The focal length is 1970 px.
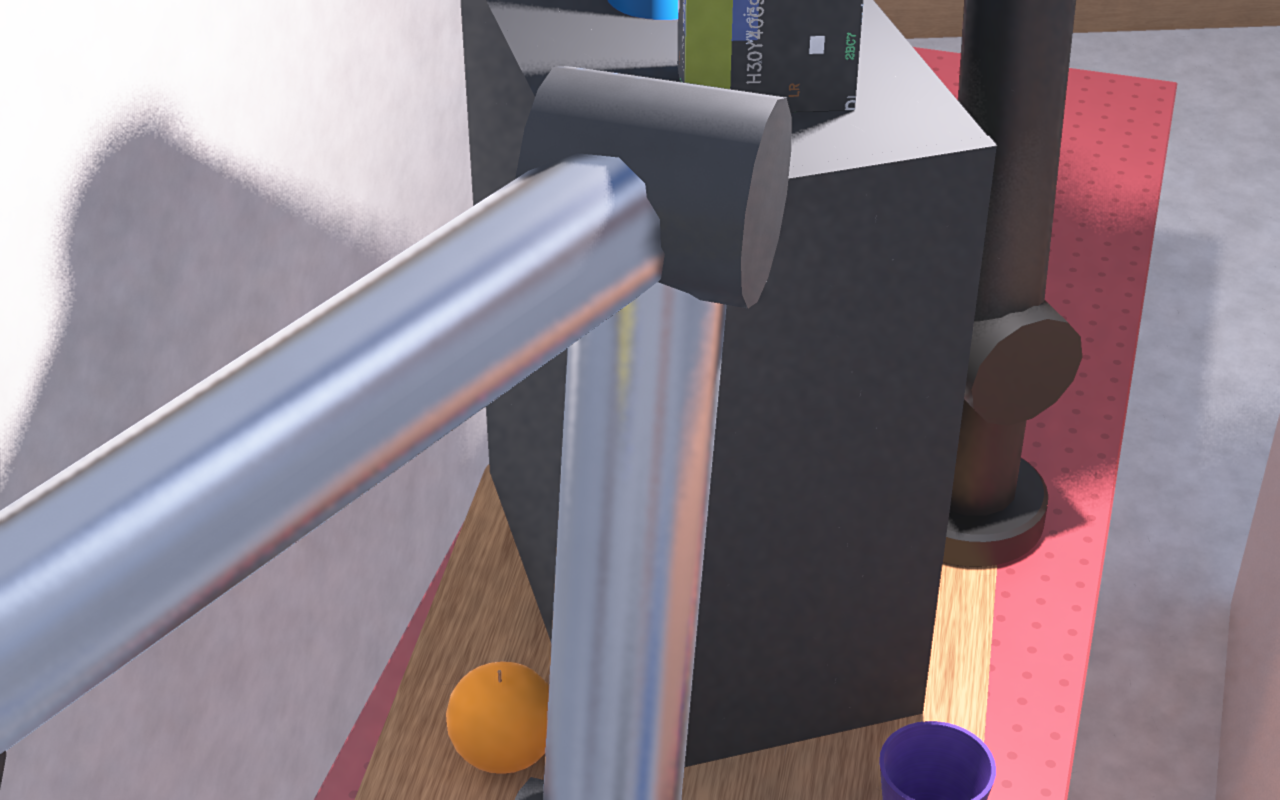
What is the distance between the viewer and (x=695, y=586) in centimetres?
109.3

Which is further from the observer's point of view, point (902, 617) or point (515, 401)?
point (515, 401)

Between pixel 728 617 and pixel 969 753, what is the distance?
18.7cm

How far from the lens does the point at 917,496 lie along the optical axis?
1.322 m

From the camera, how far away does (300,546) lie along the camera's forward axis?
2.124m

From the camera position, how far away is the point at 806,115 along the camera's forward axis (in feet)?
3.904

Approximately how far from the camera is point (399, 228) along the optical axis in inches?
88.50

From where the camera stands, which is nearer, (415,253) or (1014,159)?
(415,253)

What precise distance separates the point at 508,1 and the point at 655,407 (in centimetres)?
40.6

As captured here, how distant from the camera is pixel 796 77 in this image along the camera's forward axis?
1177 millimetres

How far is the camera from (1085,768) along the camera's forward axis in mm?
2430

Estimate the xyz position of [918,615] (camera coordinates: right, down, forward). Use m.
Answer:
(0.197, 0.153, 1.395)

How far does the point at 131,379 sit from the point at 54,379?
128 mm

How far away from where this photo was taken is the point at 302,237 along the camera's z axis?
78.16 inches

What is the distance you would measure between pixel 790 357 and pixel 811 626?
0.242 m

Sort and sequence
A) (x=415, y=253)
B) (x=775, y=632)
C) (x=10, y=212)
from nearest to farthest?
(x=415, y=253)
(x=775, y=632)
(x=10, y=212)

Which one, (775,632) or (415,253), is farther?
(775,632)

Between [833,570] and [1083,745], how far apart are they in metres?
1.236

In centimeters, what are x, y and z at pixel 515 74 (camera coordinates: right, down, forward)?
(-7.9, -20.7, 125.6)

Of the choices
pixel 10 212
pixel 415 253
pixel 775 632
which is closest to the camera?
pixel 415 253

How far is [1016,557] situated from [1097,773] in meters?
0.936

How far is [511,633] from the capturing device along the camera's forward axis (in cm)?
152.9

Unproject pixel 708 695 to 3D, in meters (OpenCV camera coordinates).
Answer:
(0.048, 0.207, 1.383)
